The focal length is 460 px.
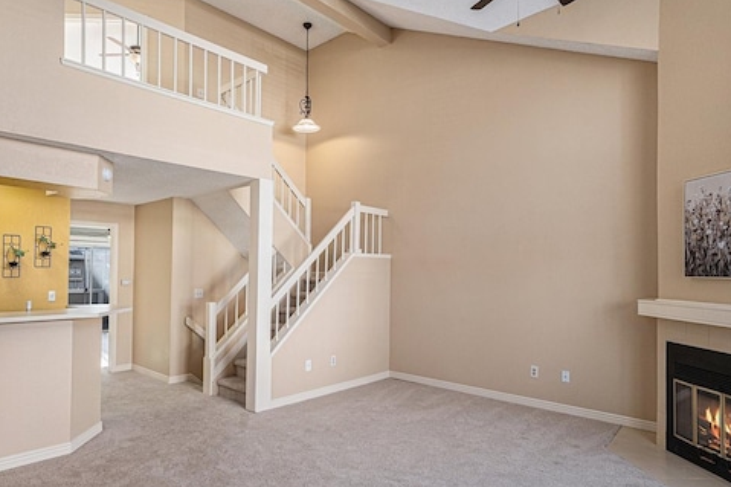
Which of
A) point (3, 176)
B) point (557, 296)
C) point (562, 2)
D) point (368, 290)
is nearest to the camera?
point (3, 176)

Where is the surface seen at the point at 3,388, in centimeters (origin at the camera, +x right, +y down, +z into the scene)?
(-268, 107, 315)

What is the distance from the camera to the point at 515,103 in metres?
5.64

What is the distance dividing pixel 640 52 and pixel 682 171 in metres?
1.22

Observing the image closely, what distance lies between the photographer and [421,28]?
20.1 ft

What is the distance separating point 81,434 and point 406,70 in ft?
19.1

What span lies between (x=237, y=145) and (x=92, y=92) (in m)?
1.38

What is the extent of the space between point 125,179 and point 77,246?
7152mm

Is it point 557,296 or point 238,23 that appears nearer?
point 557,296

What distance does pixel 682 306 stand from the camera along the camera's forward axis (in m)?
3.84

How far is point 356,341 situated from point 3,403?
3793mm

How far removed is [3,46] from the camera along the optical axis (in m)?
2.98

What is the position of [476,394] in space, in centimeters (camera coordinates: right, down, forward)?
(132, 183, 565)

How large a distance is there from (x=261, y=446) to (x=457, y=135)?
14.3 ft

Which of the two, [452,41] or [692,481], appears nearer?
[692,481]

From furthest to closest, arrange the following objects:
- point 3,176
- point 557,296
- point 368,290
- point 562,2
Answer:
point 368,290 → point 557,296 → point 562,2 → point 3,176

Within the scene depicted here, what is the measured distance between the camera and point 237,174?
4.55 meters

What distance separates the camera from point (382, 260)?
6435mm

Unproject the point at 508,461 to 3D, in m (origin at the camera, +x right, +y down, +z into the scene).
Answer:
(1.11, 1.72, 3.68)

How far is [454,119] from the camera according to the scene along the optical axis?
20.1 feet

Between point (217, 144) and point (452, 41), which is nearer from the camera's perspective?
point (217, 144)

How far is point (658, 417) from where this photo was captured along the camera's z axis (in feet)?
13.9

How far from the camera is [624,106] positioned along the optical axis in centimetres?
487
